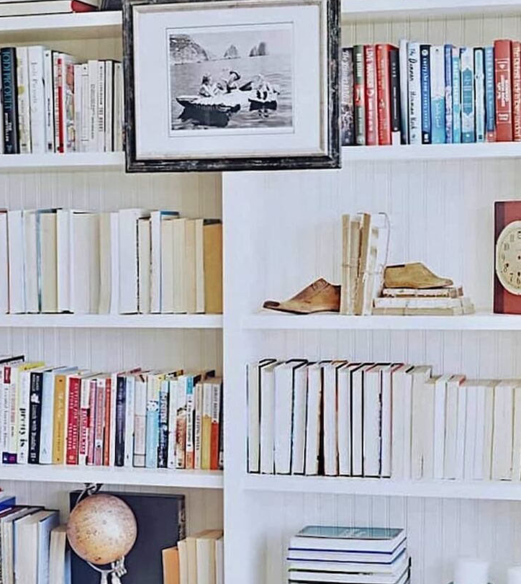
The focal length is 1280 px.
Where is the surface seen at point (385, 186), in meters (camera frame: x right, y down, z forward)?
(0.28, -0.24, 2.90)

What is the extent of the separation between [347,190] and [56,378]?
0.79 meters

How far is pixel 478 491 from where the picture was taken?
8.78ft

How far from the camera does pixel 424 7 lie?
2.65 metres

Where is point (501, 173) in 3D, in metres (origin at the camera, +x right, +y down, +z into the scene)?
(0.53, -0.26, 2.83)

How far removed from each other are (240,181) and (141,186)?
1.15 ft

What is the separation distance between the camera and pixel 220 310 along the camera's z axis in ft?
9.29

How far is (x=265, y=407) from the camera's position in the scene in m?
2.81

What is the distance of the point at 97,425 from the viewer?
2.92 metres

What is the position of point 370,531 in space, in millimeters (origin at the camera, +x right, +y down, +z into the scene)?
(243, 529, 2851)

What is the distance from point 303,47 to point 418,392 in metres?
0.77

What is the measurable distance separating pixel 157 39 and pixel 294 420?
0.88 metres

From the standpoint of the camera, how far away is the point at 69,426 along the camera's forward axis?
2.94 metres

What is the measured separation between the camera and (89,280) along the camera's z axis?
2.91m

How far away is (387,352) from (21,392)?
85 centimetres

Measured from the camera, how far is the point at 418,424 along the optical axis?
2.74m

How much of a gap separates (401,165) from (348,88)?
0.25 m

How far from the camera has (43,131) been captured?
289 centimetres
